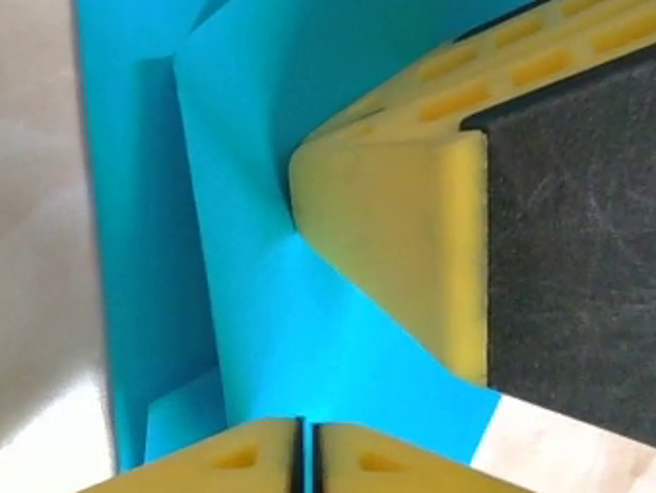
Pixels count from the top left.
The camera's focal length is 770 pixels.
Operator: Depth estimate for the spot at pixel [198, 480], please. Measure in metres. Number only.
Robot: 0.076
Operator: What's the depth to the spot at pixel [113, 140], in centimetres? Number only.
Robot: 10.2
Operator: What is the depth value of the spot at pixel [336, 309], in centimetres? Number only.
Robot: 13.4
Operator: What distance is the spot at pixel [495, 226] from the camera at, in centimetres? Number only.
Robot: 9.2
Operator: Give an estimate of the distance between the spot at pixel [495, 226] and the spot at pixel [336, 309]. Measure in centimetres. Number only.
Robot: 4.8
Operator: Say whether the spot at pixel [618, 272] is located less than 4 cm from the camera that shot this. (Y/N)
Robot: N
